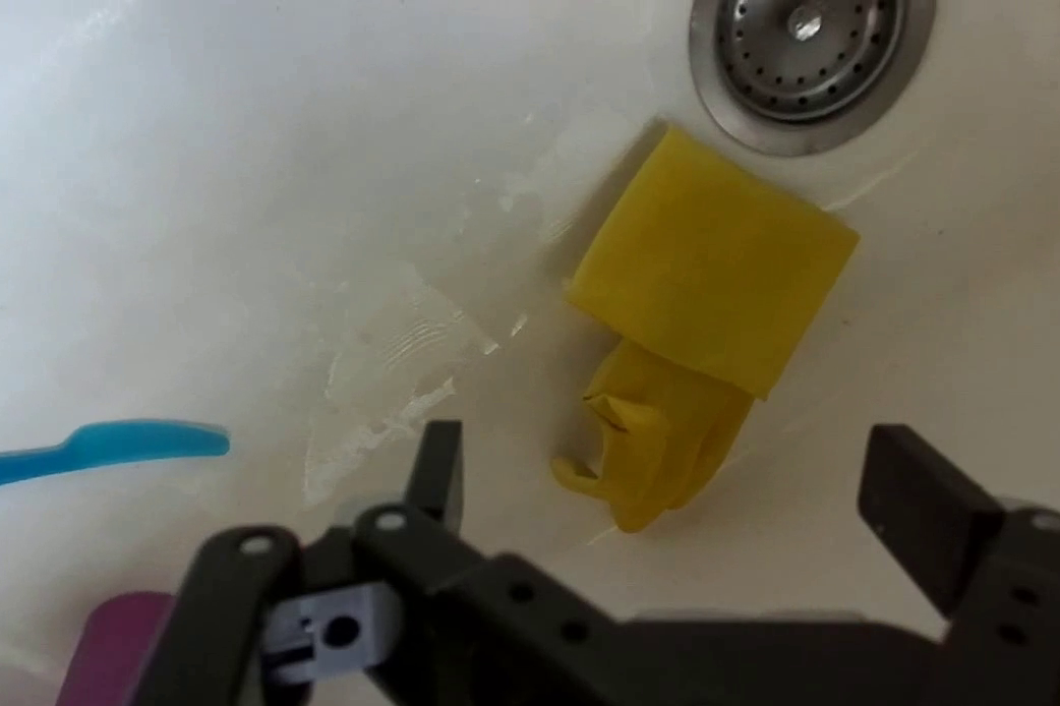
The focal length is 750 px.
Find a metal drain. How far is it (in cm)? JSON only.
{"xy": [804, 64], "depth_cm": 34.4}
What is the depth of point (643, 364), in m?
0.359
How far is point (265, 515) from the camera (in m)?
0.413
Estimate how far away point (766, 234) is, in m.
0.344
